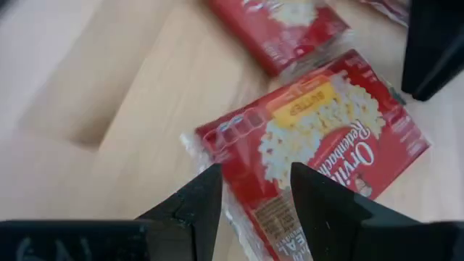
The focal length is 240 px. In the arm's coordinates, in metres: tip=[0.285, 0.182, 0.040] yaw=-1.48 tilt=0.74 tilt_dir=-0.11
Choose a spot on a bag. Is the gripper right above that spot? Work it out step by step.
Bag: pixel (312, 148)
Where the gripper would land: (240, 182)
Offset right in the picture ≈ 0.049 m
Offset up in the picture ≈ 0.025 m
Picture right, in the arm's axes = (cos(yaw), sin(yaw)) = (cos(-1.48), sin(-1.48)) = (0.091, -0.996)
Picture up, in the arm's axes = (-sin(yaw), cos(yaw)) = (0.996, 0.091)
Move = offset right × picture right + offset up × picture up = 0.049 × (0.091, -0.996) + 0.025 × (0.996, 0.091) = (0.029, -0.047) m
New position = tip + move = (0.285, 0.182) + (0.029, -0.047) = (0.314, 0.135) m
Length of the move = √(0.029² + (-0.047)²) = 0.055 m
Lined up (within 0.02 m)? 0.055 ≥ 0.02, so no
